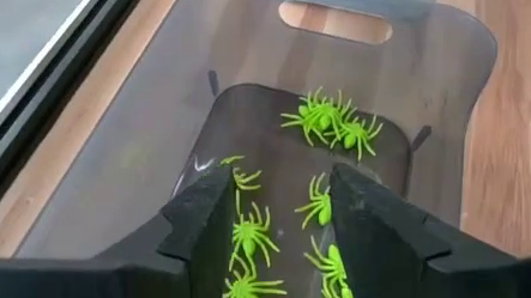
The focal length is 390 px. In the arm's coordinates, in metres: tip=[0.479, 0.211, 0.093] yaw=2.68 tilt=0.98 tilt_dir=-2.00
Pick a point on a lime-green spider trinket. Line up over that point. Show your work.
Lime-green spider trinket: at (329, 263)
Going straight down, the gripper lands at: (284, 273)
Offset right in the picture ~ 0.021 m
Offset up in the picture ~ 0.004 m
Picture right, in the arm's axes = (cos(yaw), sin(yaw)) = (cos(2.68), sin(2.68)) = (-0.895, 0.445)
Picture up, in the arm's axes = (-sin(yaw), cos(yaw)) = (-0.445, -0.895)
Move = offset right * picture right + offset up * picture up = 0.021 * (-0.895, 0.445) + 0.004 * (-0.445, -0.895) = (-0.021, 0.006) m
New position = tip + move = (0.479, 0.211) + (-0.021, 0.006) = (0.458, 0.217) m
Distance to move = sqrt((-0.021)**2 + 0.006**2) = 0.022 m
Lined up to begin with (within 0.02 m)? 0.022 >= 0.02, so no
